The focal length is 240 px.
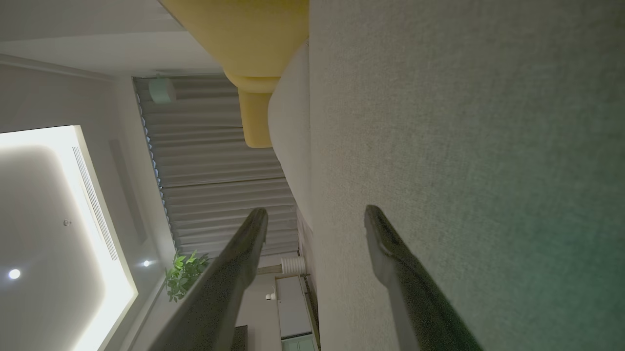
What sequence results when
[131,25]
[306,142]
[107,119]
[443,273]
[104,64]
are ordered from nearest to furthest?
[443,273] → [306,142] → [131,25] → [104,64] → [107,119]

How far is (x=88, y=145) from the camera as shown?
264.0 centimetres

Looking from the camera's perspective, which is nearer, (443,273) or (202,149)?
(443,273)

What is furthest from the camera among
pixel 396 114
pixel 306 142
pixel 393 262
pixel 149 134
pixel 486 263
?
pixel 149 134

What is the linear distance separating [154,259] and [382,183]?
4584 mm

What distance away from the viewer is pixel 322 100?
0.930ft

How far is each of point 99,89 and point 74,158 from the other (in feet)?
3.276

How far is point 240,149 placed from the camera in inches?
146.20

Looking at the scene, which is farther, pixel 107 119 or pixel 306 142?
pixel 107 119

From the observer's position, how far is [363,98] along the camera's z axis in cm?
17.9

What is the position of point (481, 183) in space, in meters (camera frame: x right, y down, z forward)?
(0.069, -0.005, 0.098)

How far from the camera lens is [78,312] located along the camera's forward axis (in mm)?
2338

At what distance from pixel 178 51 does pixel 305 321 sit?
2857mm

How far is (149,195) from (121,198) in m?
0.469

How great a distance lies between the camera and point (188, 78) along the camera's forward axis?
3291 millimetres

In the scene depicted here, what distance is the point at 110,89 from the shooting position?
310.3 cm

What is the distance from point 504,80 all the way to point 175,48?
2475 mm

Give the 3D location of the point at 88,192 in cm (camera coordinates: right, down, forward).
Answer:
(-252.7, -2.9, 262.2)

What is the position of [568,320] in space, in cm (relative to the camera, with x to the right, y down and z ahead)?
(8.2, 4.0, 7.3)

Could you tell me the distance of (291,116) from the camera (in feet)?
2.366

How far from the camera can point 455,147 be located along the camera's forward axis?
10.7 centimetres

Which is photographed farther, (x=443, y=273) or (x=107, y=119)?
(x=107, y=119)

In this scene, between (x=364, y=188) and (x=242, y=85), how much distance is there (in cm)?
185.2
